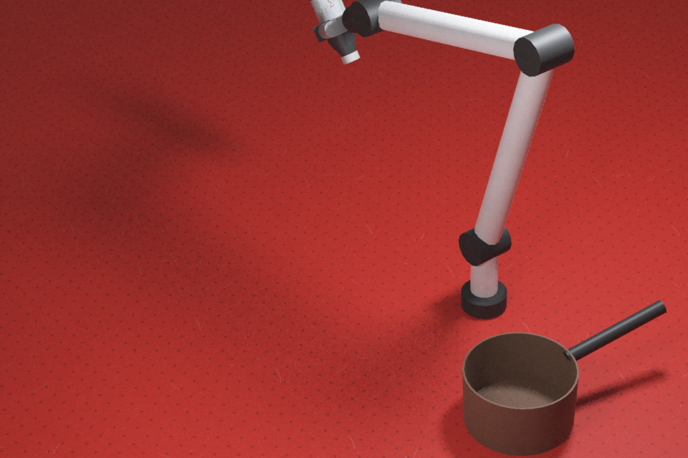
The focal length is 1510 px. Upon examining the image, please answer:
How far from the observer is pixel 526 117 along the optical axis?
2.163m

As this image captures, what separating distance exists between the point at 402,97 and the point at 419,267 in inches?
21.96

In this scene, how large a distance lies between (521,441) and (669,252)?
1.850 ft

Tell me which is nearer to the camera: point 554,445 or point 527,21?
point 554,445

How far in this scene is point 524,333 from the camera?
2.279 m

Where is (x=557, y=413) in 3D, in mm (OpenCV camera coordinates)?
(307, 266, 2173)

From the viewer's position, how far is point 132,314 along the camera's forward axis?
8.215ft

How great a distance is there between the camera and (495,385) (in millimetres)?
2323

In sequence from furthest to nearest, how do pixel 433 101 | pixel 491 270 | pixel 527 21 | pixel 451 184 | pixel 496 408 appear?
pixel 527 21
pixel 433 101
pixel 451 184
pixel 491 270
pixel 496 408

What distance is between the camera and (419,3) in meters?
3.346

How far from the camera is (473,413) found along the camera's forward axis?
7.241 ft

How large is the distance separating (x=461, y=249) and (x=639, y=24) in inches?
40.95

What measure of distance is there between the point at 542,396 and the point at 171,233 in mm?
761

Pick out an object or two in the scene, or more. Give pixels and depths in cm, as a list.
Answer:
- pot (530, 383): 232.3 cm

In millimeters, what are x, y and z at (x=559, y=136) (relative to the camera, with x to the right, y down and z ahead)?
(412, -177, 2890)

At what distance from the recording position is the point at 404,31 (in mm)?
2251

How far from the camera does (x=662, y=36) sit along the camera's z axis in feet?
10.458

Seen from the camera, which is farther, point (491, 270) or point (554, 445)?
point (491, 270)
